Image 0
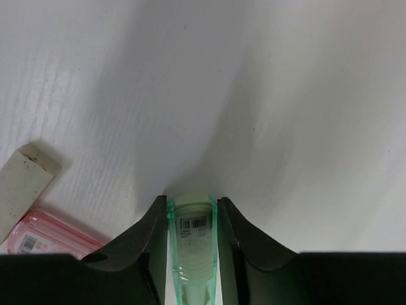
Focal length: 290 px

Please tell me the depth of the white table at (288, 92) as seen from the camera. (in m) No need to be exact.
about 0.14 metres
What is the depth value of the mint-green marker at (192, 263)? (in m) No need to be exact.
about 0.14 metres
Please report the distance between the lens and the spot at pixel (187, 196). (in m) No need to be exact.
about 0.15 metres
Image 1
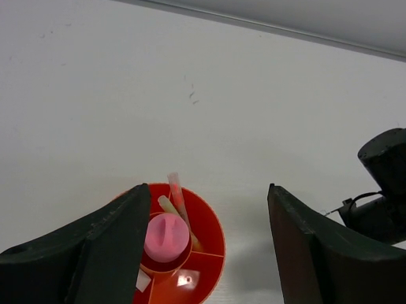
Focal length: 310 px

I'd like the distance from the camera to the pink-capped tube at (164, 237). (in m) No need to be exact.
about 0.28 metres
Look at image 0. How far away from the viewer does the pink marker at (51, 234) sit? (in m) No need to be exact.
about 0.14 metres
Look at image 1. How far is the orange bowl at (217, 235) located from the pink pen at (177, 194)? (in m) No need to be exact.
about 0.07 metres
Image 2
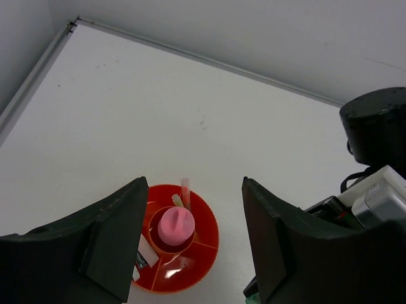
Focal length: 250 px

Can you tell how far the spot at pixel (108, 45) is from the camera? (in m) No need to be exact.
about 0.62 metres
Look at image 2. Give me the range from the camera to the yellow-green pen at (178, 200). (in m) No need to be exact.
about 0.35 metres
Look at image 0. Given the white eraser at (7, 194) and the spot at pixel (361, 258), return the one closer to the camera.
the spot at pixel (361, 258)
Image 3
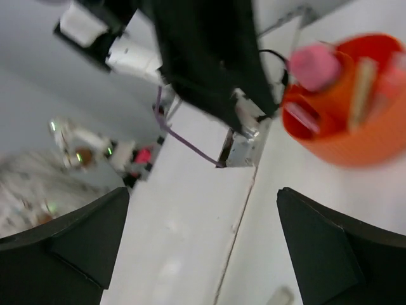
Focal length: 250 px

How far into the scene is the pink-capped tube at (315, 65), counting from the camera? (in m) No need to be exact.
about 0.26 metres
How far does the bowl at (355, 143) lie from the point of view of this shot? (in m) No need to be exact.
about 0.26 metres
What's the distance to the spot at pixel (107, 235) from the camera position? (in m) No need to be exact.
about 0.11 metres
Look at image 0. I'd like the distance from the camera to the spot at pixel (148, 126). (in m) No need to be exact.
about 0.14 metres
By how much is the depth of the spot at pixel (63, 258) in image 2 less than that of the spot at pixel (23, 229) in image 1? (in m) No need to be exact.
0.34 metres
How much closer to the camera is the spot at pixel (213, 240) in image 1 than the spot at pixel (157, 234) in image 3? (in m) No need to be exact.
0.29 metres
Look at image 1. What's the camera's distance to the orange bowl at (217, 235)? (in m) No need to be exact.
about 0.36 metres
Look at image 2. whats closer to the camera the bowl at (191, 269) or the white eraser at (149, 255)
the white eraser
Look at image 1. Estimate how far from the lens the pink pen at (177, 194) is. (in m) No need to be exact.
about 0.36 metres
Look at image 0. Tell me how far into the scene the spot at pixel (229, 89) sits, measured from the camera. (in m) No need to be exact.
about 0.14 metres
